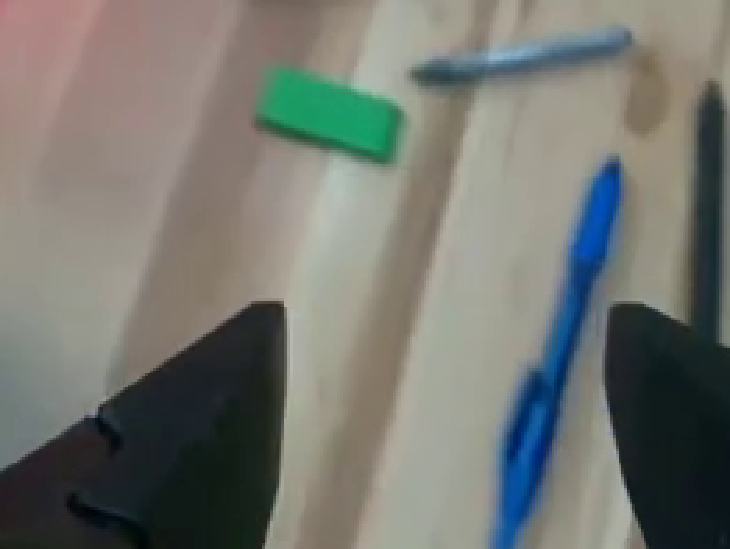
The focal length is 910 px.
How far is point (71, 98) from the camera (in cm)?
29.2
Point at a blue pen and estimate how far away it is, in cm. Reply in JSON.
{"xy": [530, 430], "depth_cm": 29.6}
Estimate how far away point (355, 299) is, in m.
0.296
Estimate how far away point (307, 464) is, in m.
0.280
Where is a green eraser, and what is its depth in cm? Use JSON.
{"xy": [313, 110], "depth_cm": 30.5}
